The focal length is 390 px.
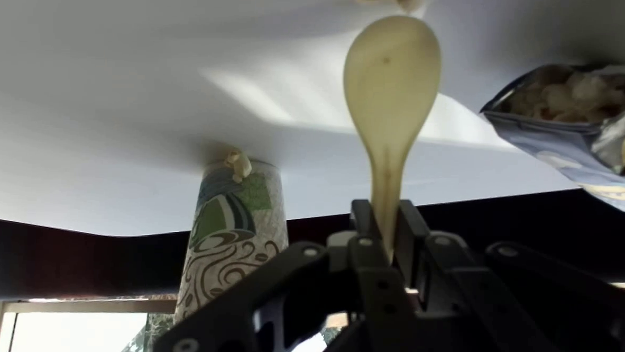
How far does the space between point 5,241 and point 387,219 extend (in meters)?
1.667

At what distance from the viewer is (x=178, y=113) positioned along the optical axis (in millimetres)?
205

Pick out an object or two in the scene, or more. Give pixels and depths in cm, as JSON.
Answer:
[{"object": "pale wooden spoon", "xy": [391, 86], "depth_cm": 13.9}]

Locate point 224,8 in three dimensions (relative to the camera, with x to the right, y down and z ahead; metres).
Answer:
(-0.030, -0.057, 0.132)

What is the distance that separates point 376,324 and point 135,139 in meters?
0.204

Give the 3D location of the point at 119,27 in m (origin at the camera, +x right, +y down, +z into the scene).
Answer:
(-0.070, -0.054, 0.141)

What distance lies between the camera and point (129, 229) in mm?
513

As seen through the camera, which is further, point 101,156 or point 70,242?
point 70,242

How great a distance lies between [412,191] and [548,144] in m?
0.189

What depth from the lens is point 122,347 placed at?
207.4cm

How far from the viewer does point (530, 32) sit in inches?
5.72

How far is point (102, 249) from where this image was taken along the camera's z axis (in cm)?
118.0

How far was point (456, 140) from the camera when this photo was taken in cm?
24.1

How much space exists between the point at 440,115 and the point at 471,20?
2.90 inches

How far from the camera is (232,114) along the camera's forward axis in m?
0.205

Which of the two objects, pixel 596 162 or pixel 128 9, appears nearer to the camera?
pixel 128 9

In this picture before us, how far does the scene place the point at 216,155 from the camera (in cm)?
26.1

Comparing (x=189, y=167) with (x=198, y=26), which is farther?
(x=189, y=167)
